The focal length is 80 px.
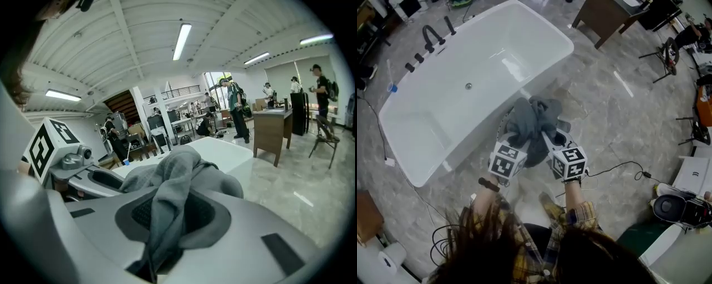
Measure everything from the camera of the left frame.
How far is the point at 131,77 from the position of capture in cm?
237.3

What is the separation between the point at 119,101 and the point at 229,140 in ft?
14.891

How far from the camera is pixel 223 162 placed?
56.1 centimetres

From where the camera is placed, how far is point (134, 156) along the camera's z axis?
3103 millimetres

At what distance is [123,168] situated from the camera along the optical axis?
0.953 metres

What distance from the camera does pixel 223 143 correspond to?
84.9 centimetres

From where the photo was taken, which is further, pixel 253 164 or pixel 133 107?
pixel 133 107

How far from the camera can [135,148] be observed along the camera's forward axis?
9.709 feet

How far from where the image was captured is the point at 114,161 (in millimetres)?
2940

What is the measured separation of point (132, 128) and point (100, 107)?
2.222 m

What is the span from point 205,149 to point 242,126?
158.5 cm

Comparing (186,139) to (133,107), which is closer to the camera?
(186,139)

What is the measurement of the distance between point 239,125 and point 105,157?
560.5 centimetres

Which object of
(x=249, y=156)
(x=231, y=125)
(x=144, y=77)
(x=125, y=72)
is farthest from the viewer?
(x=231, y=125)

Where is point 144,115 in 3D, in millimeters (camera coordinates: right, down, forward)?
(-1490, -1192, 3522)

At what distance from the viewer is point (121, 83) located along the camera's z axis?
2385 mm

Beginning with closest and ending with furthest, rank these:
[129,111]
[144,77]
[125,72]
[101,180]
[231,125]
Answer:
[101,180] < [125,72] < [144,77] < [231,125] < [129,111]

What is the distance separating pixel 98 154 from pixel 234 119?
549.5 cm

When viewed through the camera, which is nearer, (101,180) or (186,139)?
(101,180)

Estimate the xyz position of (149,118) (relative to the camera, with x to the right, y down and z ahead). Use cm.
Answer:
(-114.2, -93.8, 322.8)

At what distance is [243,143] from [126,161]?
7.917ft

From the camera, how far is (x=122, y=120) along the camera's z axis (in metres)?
3.062

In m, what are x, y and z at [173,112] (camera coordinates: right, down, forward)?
(-0.163, -1.240, 3.452)
